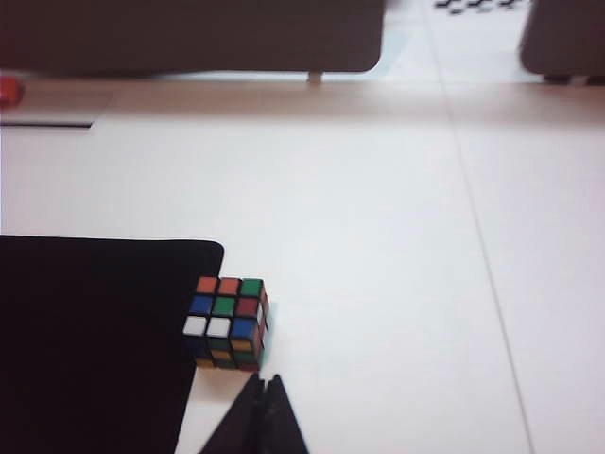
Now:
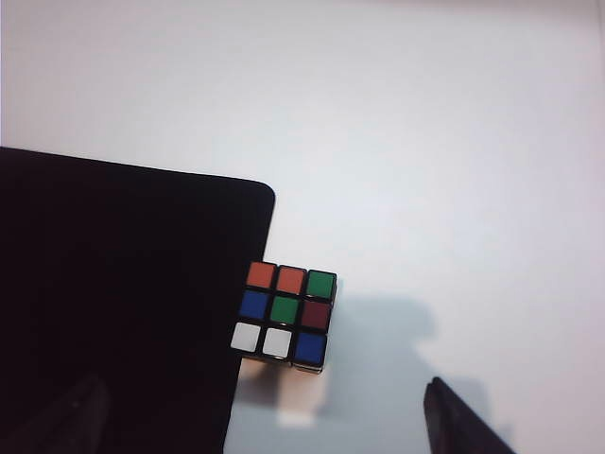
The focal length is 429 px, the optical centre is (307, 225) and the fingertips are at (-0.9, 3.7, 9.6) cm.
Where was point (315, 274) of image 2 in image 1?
[247, 281]
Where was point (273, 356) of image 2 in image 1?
[215, 336]
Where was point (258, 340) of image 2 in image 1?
[204, 327]
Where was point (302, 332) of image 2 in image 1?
[237, 318]
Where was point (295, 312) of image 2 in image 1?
[232, 306]
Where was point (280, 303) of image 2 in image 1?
[221, 301]
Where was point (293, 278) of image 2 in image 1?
[231, 284]
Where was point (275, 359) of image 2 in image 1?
[217, 340]
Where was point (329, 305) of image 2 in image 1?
[258, 300]
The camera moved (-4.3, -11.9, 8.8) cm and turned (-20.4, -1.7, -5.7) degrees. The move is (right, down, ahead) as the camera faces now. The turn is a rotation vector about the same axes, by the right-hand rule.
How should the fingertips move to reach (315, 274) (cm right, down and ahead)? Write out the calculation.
Same point in image 1: (247, 281)
Lens distortion: small
With the camera's turn undone = (247, 281) rotated by (20.4, 1.7, 5.7) degrees = (261, 121)
Disparity in y = 121 - 274 = -153 px
Pixels from centre = 121 - 225 = -104 px
Depth = (focal length * move down - pixels from centre * move ahead) / disparity = (429 * (-11.9) - (-104) * 8.8) / (-153) = (-5105.1 - (-915.2)) / (-153) = -4189.9 / (-153) = 27.4 cm
Right of the camera = (x - centre x) * depth / focal length = (315 - 307) * 27.4 / 429 = 0.5 cm
Down from the camera = (y - centre y) * depth / focal length = (274 - 225) * 27.4 / 429 = 3.1 cm
From the fingertips = (right, down, depth) - fingertips = (0.5, 3.1, 27.4) - (-0.9, 3.7, 9.6) = (1.4, -0.6, 17.8) cm
Would closing now pinch that exact spot? no
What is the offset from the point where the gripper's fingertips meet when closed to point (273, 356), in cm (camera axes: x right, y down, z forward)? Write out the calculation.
Same point in image 1: (215, 336)
Lens distortion: small
With the camera's turn undone = (215, 336) rotated by (20.4, 1.7, 5.7) degrees = (228, 172)
Disparity in y = 172 - 356 = -184 px
Pixels from centre = 172 - 225 = -53 px
Depth = (focal length * move down - pixels from centre * move ahead) / disparity = (429 * (-11.9) - (-53) * 8.8) / (-184) = (-5105.1 - (-466.4)) / (-184) = -4638.7 / (-184) = 25.2 cm
Right of the camera = (x - centre x) * depth / focal length = (273 - 307) * 25.2 / 429 = -2.0 cm
Down from the camera = (y - centre y) * depth / focal length = (356 - 225) * 25.2 / 429 = 7.7 cm
From the fingertips = (right, down, depth) - fingertips = (-2.0, 7.7, 25.2) - (-0.9, 3.7, 9.6) = (-1.1, 4.0, 15.6) cm
Would closing now pinch that exact spot? no
